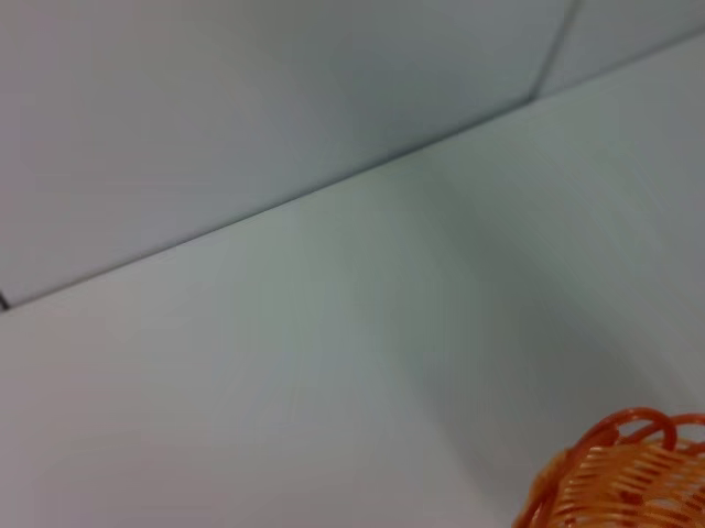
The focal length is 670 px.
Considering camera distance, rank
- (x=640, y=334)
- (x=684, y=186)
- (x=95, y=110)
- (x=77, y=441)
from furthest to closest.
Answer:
(x=684, y=186) > (x=640, y=334) > (x=77, y=441) > (x=95, y=110)

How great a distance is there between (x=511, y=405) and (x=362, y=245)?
0.135m

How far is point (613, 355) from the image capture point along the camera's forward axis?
419 millimetres

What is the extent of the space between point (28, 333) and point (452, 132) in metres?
0.316

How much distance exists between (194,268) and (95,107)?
5.17 inches

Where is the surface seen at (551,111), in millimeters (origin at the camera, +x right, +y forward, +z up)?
(157, 517, 119)

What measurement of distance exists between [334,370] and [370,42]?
0.613 feet

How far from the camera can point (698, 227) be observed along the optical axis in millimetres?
478

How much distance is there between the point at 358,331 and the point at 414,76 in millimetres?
163

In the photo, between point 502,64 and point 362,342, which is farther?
point 502,64

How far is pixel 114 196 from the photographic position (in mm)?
360

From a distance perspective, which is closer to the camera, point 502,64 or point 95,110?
point 95,110

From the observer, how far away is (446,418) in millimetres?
386

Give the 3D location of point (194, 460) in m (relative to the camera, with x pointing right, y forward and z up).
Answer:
(-0.080, 0.356, -0.102)

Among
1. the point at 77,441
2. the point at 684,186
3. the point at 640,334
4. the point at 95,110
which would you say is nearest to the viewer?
the point at 95,110

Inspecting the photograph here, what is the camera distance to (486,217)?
460mm

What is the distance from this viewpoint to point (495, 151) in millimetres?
490

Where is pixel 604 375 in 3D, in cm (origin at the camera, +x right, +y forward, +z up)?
(15.7, 41.1, -6.6)

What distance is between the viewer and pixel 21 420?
35.6 centimetres

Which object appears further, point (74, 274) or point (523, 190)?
point (523, 190)

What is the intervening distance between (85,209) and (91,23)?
0.372 feet

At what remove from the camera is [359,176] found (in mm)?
463

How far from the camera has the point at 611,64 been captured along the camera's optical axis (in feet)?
1.808
